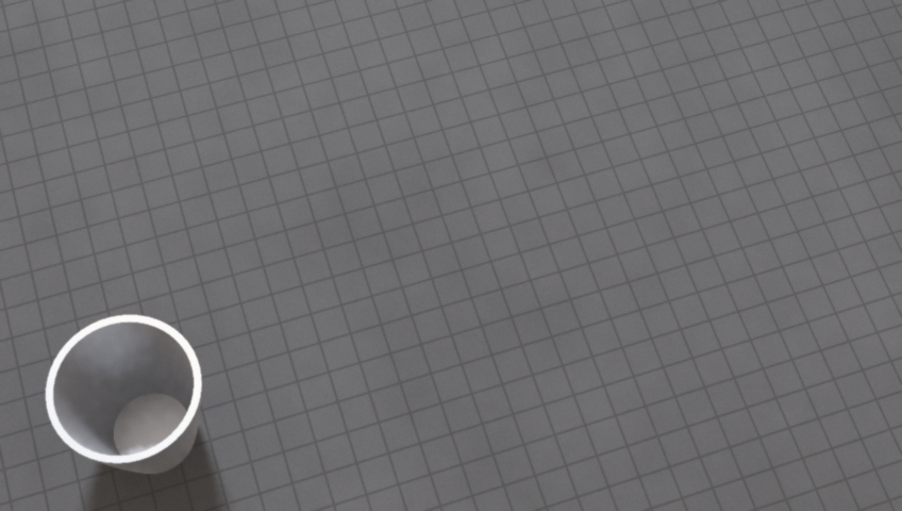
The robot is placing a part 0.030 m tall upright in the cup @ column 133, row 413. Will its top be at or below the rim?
Yep
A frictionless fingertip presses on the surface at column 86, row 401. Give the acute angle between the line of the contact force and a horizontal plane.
10 degrees
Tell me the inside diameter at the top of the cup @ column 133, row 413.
0.043 m
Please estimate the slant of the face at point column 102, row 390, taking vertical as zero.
10 degrees
